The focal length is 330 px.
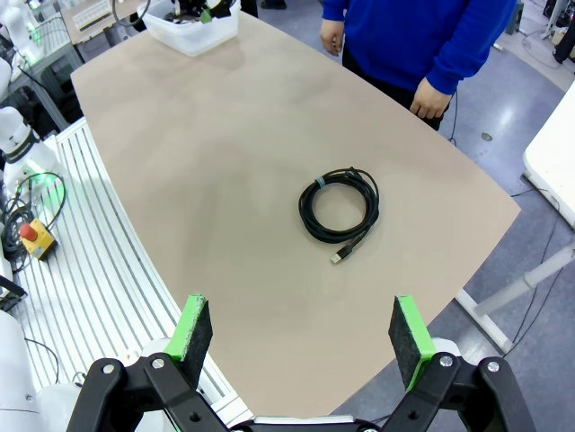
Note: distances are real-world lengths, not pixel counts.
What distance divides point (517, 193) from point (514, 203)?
4.515ft

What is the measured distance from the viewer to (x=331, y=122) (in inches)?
25.32

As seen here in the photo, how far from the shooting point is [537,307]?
1.231 m

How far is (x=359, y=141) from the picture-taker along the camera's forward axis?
61.4cm

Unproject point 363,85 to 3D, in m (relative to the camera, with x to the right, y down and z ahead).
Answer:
(0.171, -0.314, 0.701)

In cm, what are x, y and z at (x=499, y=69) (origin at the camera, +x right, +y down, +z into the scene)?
(181.6, -130.9, 218.4)

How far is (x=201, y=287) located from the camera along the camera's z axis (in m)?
0.483

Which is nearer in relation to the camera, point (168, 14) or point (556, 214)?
point (168, 14)

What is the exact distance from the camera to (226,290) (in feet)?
1.577

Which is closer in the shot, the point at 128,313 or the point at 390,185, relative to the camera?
the point at 390,185

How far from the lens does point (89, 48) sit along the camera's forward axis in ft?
8.058

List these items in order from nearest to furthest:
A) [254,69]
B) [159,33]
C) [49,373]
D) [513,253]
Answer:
[49,373] → [254,69] → [159,33] → [513,253]

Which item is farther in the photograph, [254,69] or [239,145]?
[254,69]

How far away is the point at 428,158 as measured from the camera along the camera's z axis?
59.1cm

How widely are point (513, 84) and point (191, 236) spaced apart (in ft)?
9.270

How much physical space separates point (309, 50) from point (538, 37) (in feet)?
12.742

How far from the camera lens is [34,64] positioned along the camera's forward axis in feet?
4.208

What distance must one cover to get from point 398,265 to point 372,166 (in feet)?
0.651

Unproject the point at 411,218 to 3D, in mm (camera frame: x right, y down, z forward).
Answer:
(206, -4, 528)

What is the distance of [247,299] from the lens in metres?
0.472

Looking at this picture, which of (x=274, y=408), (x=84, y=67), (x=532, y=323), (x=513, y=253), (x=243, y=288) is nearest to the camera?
(x=274, y=408)

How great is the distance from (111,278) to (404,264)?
2.000ft

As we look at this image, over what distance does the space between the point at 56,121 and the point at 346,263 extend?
7.002 feet
